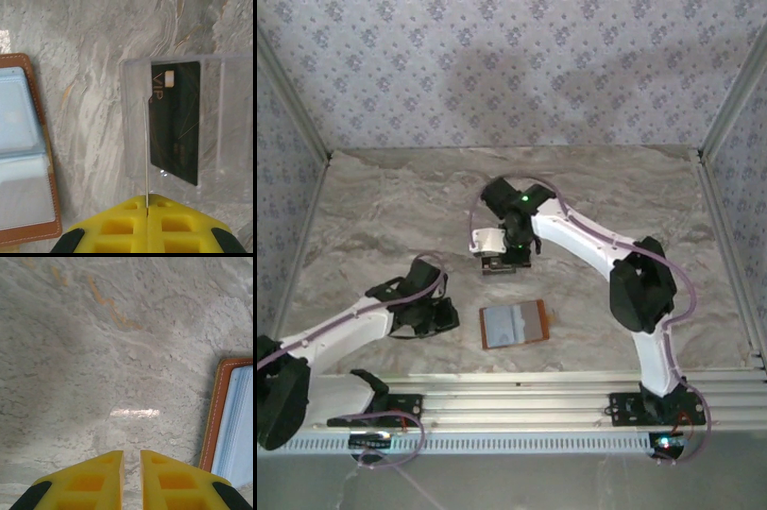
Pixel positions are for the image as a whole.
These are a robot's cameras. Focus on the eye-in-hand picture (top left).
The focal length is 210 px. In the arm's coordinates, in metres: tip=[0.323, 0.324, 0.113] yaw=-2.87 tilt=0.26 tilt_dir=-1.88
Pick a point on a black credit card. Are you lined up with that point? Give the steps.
Black credit card: pixel (178, 124)
Going straight down, the gripper lands at: (130, 142)
Offset right in the image ~ 0.032 m
Offset up in the image ~ 0.024 m
Image right, in the arm's axes = (cos(yaw), sin(yaw)) = (cos(-2.87), sin(-2.87)) = (-0.963, -0.268)
Image up, in the arm's axes = (-sin(yaw), cos(yaw)) = (0.268, -0.963)
Move = offset right * image right + offset up * image up = 0.032 * (-0.963, -0.268) + 0.024 * (0.268, -0.963) = (-0.024, -0.032) m
Target = tip + move = (0.323, 0.324) + (-0.024, -0.032) = (0.299, 0.292) m
Length of the move = sqrt((-0.024)**2 + (-0.032)**2) = 0.040 m
Lined up (within 0.02 m)? 0.040 >= 0.02, so no
